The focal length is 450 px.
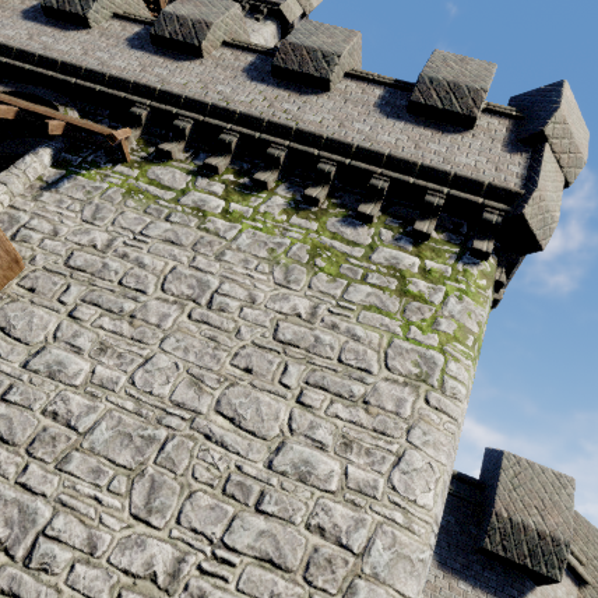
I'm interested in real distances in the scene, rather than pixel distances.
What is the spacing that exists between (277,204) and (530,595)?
829cm

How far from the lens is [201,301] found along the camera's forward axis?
21.9ft

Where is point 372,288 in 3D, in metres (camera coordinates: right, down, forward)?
(1.14, -0.15, 6.86)

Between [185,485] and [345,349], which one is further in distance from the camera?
[345,349]

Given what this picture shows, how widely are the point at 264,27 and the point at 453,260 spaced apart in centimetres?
2020

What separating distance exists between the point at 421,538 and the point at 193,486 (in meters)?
2.63

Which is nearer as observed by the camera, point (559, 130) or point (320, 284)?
point (320, 284)

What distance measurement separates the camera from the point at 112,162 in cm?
858

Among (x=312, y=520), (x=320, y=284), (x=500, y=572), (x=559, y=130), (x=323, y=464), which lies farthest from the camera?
(x=559, y=130)

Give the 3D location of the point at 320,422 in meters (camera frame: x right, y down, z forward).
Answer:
(0.28, 1.55, 5.54)

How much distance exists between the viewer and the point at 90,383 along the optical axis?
5831mm

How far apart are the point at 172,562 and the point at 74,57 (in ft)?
33.3

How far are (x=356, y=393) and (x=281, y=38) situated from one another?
76.2 feet

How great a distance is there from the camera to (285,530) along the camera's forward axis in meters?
4.80

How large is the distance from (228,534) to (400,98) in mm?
8563

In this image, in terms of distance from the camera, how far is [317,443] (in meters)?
5.38

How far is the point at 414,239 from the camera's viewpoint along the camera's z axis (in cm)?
752

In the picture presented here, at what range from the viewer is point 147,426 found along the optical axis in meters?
5.49

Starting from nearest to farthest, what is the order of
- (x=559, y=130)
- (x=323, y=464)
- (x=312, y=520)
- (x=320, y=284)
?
(x=312, y=520)
(x=323, y=464)
(x=320, y=284)
(x=559, y=130)

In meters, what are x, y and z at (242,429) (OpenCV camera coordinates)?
(-0.69, 1.61, 5.48)

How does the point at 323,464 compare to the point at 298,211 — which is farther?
the point at 298,211

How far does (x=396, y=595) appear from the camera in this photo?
178 inches

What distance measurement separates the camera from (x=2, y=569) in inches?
180
